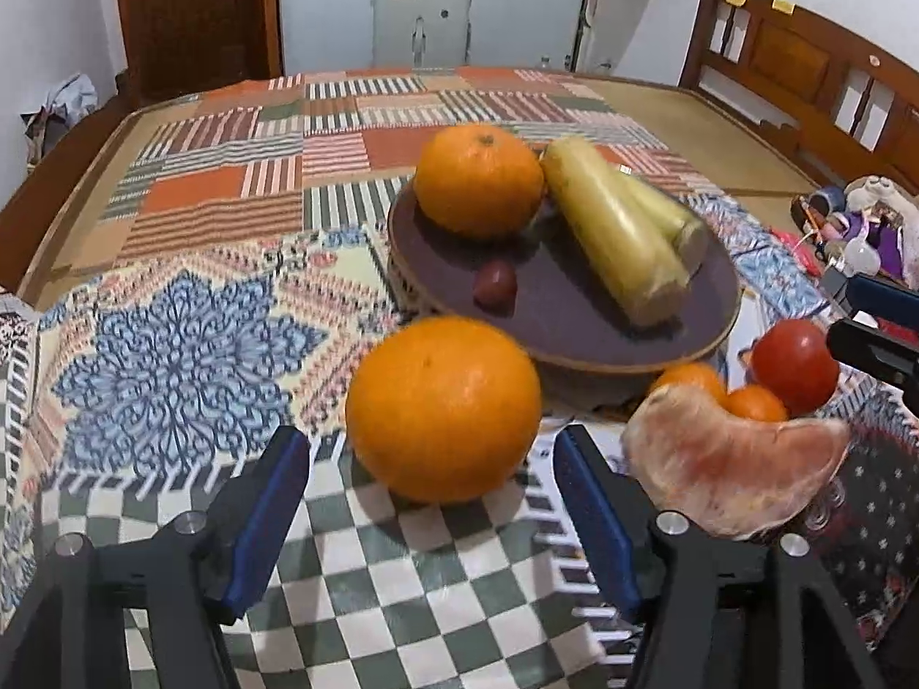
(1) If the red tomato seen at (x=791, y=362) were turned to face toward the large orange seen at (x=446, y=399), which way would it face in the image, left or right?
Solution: Left.
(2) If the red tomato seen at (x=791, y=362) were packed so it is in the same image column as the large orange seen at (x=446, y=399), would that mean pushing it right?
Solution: No.
